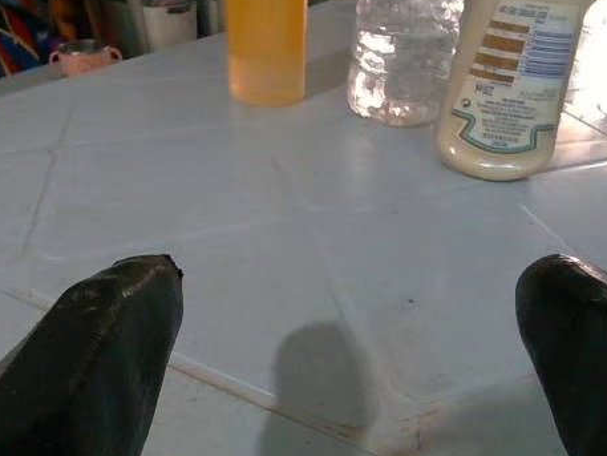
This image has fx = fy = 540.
distance camera to point [323, 142]	308 millimeters
3D distance between point [263, 335] and point [323, 142]	163 millimeters
point [381, 436] range from camera	140 millimeters
measured depth of point [320, 239]	217 millimeters
point [64, 166] camera distance	267 millimeters
